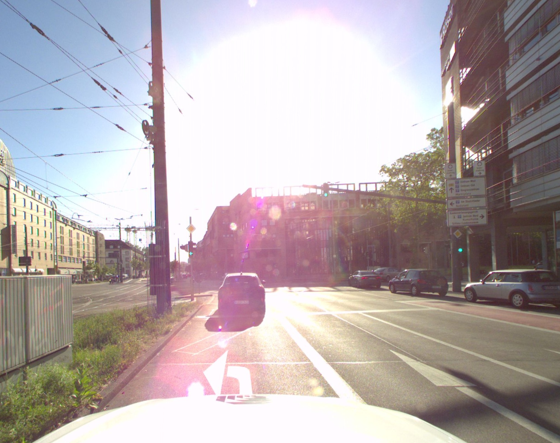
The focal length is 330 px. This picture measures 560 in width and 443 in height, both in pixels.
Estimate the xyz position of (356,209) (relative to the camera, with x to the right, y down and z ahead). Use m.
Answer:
(16.39, -2.29, 78.66)

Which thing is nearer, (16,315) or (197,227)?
(16,315)

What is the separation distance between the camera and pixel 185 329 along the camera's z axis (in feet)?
27.0

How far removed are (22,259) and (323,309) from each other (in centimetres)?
6793

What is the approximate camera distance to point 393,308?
12.7 metres

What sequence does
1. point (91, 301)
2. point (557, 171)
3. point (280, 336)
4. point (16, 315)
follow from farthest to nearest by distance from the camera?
point (91, 301) > point (557, 171) > point (280, 336) > point (16, 315)

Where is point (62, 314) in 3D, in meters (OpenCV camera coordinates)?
(-3.26, 1.35, 4.46)

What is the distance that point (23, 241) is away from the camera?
64.7m

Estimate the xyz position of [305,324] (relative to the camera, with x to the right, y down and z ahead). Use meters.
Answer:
(0.64, 2.83, 9.07)

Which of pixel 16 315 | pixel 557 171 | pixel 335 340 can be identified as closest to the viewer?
pixel 16 315

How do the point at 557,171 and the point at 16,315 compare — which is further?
the point at 557,171

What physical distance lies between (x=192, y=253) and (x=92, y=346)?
1202 centimetres

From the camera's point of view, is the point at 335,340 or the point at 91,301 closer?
the point at 335,340

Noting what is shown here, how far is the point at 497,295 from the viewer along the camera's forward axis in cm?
1398

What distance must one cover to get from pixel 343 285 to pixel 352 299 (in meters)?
14.6

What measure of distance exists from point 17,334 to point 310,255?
77.4 metres

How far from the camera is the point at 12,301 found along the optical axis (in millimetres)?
3441

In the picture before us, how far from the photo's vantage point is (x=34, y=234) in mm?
70401

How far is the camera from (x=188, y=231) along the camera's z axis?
59.8ft

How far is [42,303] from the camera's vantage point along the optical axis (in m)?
4.00

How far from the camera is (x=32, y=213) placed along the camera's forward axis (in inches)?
2767

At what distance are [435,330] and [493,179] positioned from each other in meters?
20.8

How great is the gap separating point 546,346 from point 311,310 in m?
6.94
